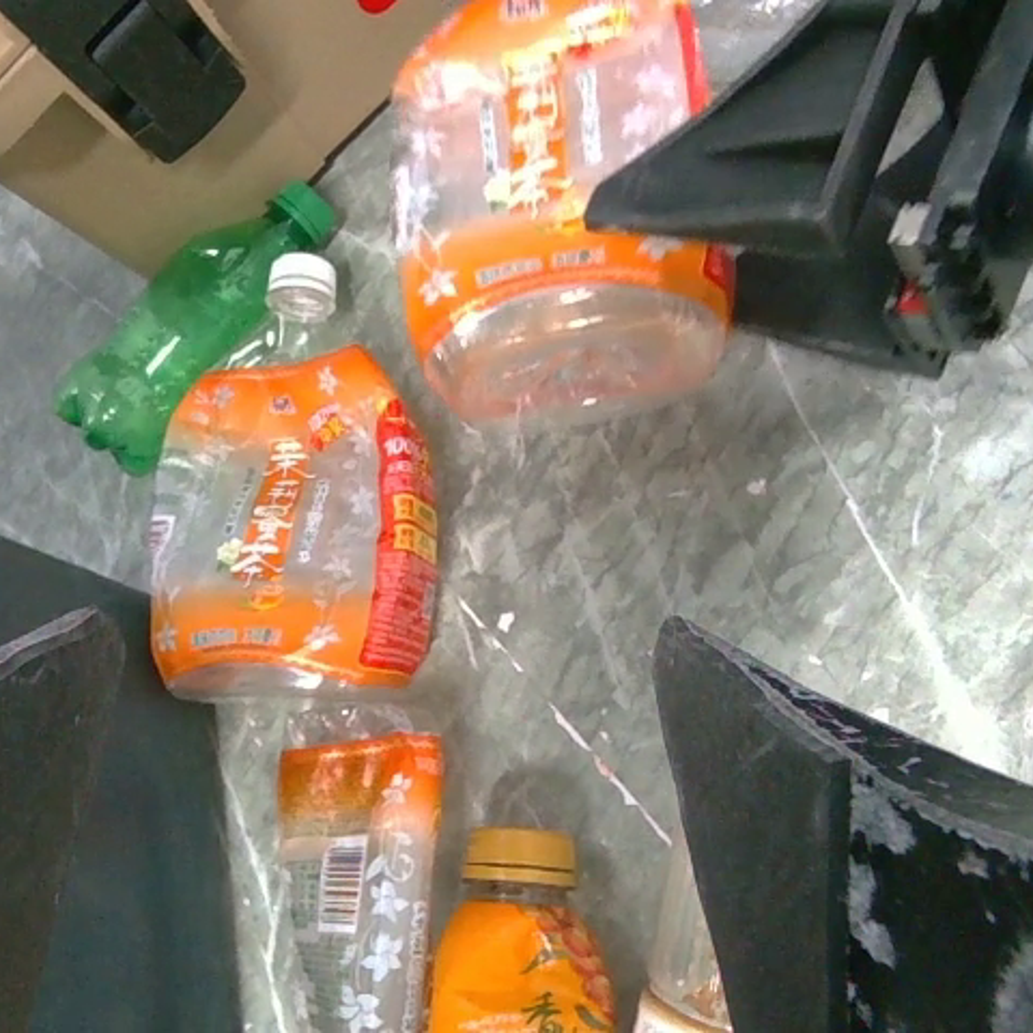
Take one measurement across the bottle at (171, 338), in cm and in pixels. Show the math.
Physical span ≈ 15.7 cm
Opposite edges: (91, 446), (284, 188)
Span in the image = √((284 - 91)² + (446 - 188)²) = 322 px
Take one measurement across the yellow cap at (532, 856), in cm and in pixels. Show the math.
Physical span ≈ 3.7 cm
Opposite edges: (467, 851), (574, 860)
Span in the image = √((574 - 467)² + (860 - 851)²) = 107 px
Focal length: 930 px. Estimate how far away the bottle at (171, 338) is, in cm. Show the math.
Depth = focal length × physical span / span in the image = 930 × 15.7 / 322 = 45.3 cm
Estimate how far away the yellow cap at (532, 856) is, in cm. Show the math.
Depth = focal length × physical span / span in the image = 930 × 3.7 / 107 = 32.2 cm
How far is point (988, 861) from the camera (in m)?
0.063
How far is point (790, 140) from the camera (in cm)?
23.1
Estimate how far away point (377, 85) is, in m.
0.454
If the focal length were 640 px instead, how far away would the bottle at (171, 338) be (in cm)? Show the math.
Depth = focal length × physical span / span in the image = 640 × 15.7 / 322 = 31.2 cm
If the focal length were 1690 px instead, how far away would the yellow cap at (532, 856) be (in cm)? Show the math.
Depth = focal length × physical span / span in the image = 1690 × 3.7 / 107 = 58.4 cm
